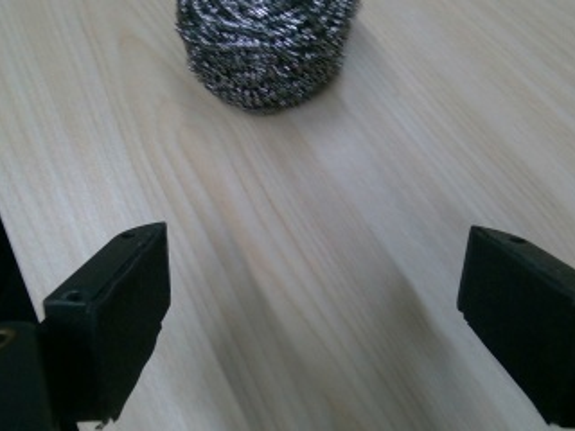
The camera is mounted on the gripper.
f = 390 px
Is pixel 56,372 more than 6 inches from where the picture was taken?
no
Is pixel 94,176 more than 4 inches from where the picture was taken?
yes
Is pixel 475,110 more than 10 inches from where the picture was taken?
no
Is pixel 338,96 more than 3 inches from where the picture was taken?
yes
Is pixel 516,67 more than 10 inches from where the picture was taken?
no
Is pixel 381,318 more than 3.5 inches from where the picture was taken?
yes
